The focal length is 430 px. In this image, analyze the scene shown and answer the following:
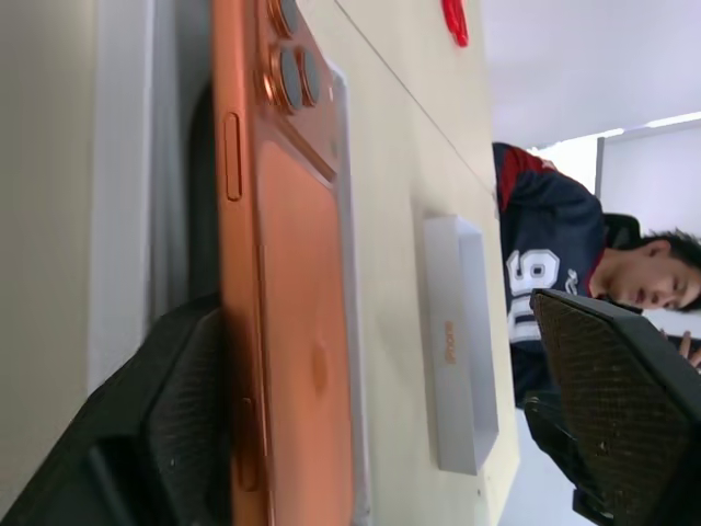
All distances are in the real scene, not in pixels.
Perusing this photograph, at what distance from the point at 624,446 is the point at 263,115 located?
0.09m

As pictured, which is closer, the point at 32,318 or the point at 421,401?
the point at 32,318

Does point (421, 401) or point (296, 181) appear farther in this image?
point (421, 401)

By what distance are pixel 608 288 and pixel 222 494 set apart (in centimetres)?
113.7

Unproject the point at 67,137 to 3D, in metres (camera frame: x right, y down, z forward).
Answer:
(-0.063, -0.029, 0.095)

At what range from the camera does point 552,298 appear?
0.09m

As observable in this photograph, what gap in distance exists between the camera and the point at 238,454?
0.08 meters

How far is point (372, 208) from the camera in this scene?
0.803 ft

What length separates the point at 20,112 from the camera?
8.9cm

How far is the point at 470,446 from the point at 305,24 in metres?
0.29

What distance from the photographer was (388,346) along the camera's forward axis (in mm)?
248

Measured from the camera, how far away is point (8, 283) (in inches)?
3.30

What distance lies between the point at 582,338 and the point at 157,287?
0.09 metres

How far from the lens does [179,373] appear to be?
6.3cm

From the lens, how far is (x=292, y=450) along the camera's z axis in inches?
3.56

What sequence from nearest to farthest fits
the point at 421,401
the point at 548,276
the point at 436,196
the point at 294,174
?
the point at 294,174 < the point at 421,401 < the point at 436,196 < the point at 548,276

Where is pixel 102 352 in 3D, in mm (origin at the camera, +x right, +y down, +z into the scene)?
(-56, 20, 96)

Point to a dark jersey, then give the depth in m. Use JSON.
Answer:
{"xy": [542, 275], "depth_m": 1.038}
